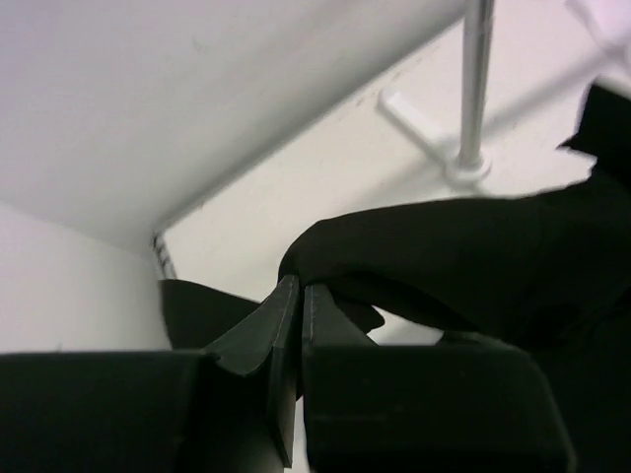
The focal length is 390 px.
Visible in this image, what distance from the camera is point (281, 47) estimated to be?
1.857 ft

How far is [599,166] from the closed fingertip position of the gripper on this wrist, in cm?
19.8

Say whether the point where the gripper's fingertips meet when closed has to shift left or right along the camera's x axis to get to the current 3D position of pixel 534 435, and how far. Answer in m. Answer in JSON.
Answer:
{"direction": "right", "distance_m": 0.023}

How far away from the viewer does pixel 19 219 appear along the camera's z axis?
0.541m

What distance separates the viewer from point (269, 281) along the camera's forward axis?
590 millimetres

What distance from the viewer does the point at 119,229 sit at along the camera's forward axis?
71.1 centimetres

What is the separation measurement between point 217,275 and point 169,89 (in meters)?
0.287

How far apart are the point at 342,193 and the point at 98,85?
0.362 meters

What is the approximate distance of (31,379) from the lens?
0.032 m

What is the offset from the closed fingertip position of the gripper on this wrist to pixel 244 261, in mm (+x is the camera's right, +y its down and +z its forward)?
(-112, 15, 467)

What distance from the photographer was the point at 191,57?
1.706 feet

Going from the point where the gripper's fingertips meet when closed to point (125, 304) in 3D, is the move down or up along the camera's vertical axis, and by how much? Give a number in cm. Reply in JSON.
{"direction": "down", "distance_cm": 8.7}

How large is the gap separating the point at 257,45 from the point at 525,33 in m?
0.397

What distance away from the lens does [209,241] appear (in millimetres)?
652

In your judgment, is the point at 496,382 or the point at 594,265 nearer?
the point at 496,382

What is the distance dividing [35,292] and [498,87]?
0.702 meters

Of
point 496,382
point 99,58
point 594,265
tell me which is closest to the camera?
point 496,382

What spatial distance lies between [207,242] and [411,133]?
14.77 inches

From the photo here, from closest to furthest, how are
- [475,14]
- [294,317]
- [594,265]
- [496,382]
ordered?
1. [496,382]
2. [294,317]
3. [594,265]
4. [475,14]

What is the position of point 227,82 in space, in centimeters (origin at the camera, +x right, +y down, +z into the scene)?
(-13.6, -23.8, 57.2)

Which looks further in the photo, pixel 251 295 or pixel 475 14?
pixel 251 295

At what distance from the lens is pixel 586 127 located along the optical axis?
222mm

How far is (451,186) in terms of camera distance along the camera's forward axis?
21.12 inches

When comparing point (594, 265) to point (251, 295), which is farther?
point (251, 295)

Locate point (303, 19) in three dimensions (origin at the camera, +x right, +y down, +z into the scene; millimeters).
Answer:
(-21, -317, 544)

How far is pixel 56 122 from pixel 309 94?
1.235ft

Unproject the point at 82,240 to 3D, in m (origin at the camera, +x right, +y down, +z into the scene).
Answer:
(-0.388, -0.001, 0.628)
